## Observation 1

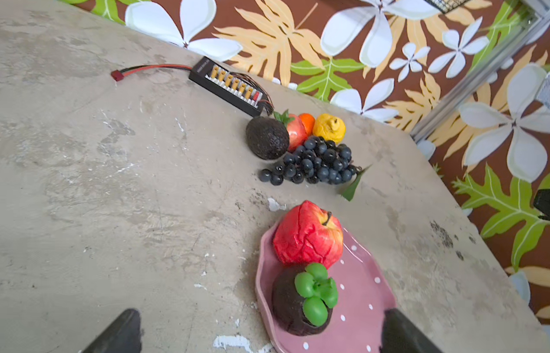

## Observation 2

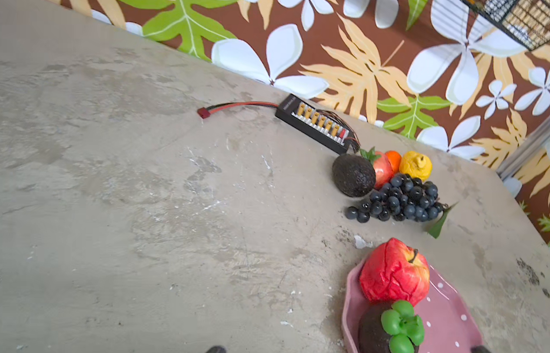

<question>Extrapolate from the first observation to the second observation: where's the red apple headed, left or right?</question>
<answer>right</answer>
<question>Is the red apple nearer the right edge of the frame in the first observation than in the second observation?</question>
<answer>no</answer>
